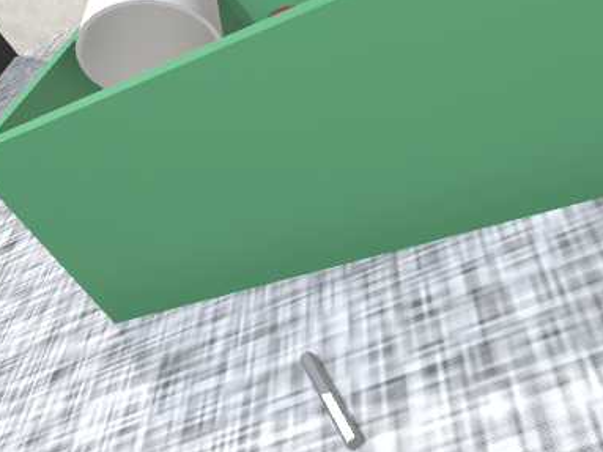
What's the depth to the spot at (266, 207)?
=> That's 34.8 centimeters.
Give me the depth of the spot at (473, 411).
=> It's roughly 27.0 centimeters from the lens.
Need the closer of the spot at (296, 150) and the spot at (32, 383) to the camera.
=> The spot at (296, 150) is closer.
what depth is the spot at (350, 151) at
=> Around 31.8 centimeters.
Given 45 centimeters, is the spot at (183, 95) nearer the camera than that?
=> Yes
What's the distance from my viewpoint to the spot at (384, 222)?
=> It's about 34.1 centimeters away.
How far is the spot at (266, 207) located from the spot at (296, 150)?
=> It's about 3.7 centimeters.
